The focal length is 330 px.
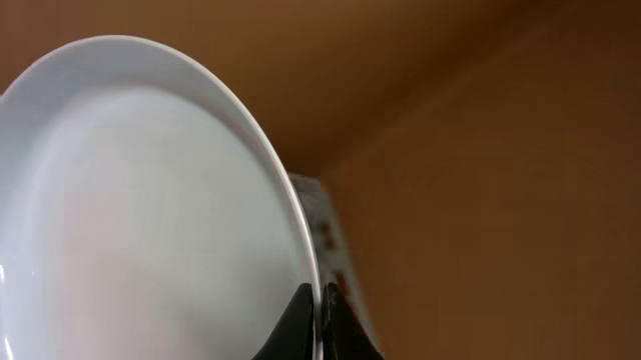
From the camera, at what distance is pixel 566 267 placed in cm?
44.5

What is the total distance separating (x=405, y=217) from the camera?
608 mm

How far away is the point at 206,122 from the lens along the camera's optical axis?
0.408 ft

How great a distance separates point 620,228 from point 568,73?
0.227m

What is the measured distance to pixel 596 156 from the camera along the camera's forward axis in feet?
1.442

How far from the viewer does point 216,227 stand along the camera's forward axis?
0.398 feet

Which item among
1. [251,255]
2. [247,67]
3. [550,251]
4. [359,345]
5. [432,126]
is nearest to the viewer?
[359,345]

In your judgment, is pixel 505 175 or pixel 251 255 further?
pixel 505 175

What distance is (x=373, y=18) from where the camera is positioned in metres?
0.416

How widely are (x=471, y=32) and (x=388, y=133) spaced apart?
0.732 ft

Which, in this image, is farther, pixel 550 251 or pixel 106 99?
pixel 550 251

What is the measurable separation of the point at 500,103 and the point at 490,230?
206mm

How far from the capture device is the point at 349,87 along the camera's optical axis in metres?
0.524

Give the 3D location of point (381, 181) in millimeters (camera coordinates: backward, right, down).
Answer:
(-649, 127, 5)

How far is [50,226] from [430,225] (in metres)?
0.536

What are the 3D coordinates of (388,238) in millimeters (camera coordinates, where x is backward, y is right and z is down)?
(-625, 136, 114)

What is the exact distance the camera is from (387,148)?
0.648m
